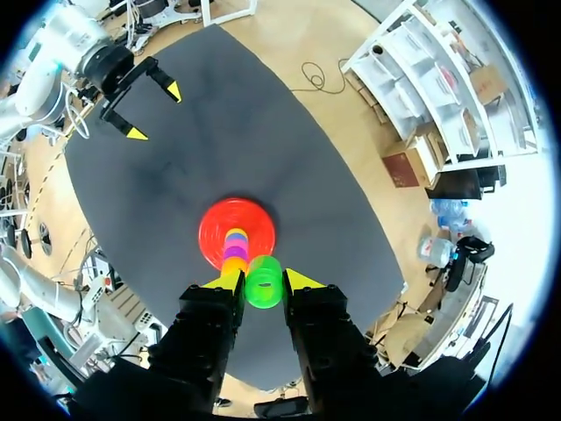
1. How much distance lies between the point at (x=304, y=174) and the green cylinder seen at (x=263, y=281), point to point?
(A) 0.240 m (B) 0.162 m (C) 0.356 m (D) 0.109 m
(C)
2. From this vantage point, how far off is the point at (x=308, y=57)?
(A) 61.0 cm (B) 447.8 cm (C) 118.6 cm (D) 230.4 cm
(C)
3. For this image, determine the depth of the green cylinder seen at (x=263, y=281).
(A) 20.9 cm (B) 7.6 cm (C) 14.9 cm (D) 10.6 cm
(D)
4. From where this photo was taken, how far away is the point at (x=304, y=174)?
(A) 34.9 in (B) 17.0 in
(B)
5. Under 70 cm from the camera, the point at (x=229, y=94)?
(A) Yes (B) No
(A)
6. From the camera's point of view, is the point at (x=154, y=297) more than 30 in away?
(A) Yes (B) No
(B)
